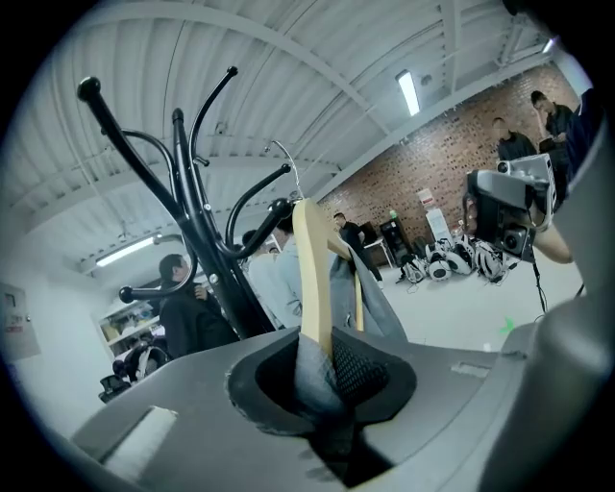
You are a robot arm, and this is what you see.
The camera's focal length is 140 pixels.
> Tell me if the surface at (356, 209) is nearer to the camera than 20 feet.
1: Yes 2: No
1
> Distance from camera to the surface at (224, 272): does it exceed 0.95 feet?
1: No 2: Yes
1
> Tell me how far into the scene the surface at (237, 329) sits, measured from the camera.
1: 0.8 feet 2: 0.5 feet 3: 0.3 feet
2
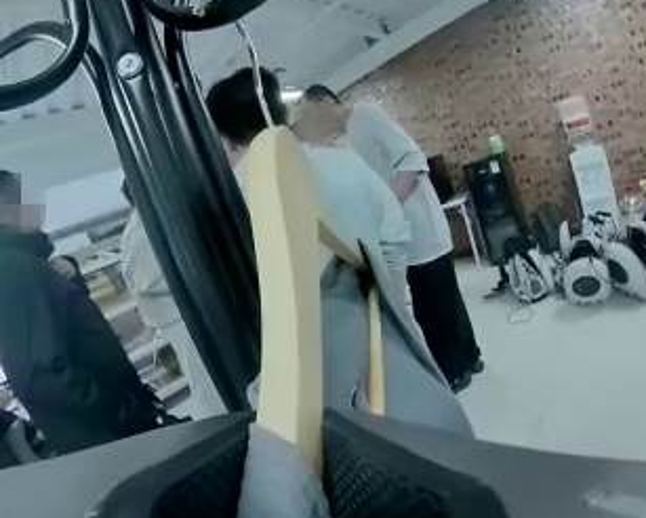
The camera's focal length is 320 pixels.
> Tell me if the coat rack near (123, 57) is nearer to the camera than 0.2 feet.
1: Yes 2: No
2
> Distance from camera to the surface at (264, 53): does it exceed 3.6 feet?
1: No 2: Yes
2
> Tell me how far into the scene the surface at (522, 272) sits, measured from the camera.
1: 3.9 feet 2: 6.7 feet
2
